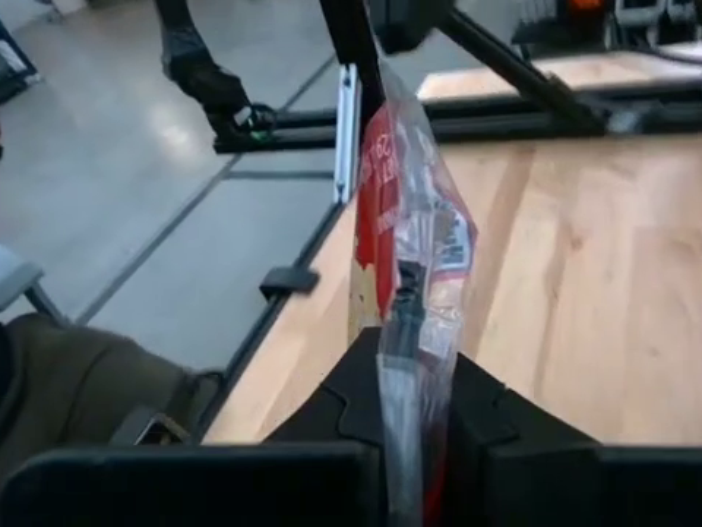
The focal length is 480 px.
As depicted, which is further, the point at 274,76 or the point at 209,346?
the point at 274,76

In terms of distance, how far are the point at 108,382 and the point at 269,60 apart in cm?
333.0

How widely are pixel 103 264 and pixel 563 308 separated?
2.295 meters

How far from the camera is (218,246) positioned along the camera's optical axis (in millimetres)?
2027

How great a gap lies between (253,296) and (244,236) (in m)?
0.396

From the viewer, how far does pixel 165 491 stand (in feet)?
0.115

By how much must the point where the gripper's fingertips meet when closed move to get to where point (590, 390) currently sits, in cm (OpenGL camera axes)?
(13.9, -6.0, -18.4)

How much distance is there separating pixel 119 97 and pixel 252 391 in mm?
4414

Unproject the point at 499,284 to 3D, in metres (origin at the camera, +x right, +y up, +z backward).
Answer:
(0.117, -0.017, -0.373)

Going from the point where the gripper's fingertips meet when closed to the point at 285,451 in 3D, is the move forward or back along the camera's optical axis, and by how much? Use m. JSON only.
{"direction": "back", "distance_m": 0.074}

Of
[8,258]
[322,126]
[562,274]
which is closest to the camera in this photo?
[562,274]

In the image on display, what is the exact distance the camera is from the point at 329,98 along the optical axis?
2752 mm

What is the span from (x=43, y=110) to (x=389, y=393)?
5497 mm

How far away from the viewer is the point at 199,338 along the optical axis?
1648mm

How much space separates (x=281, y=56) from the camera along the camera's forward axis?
3545 mm

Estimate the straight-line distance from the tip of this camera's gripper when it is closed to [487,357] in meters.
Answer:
0.243

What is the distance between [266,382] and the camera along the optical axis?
37.6cm

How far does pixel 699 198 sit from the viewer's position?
1.218 feet

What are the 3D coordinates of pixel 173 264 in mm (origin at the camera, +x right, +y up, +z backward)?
(-769, -3, -2033)

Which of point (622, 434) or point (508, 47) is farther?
point (508, 47)

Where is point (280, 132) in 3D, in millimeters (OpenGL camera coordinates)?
(-100, 184, -665)

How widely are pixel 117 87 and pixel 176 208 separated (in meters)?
2.599

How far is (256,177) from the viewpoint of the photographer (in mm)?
2365

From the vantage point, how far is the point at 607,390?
0.290 metres

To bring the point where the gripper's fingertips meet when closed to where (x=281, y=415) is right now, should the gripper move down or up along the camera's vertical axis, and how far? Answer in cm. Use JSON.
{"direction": "down", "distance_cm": 9.4}

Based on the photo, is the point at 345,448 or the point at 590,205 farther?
the point at 590,205

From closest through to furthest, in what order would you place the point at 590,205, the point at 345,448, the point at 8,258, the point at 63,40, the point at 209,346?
the point at 345,448 < the point at 590,205 < the point at 8,258 < the point at 209,346 < the point at 63,40
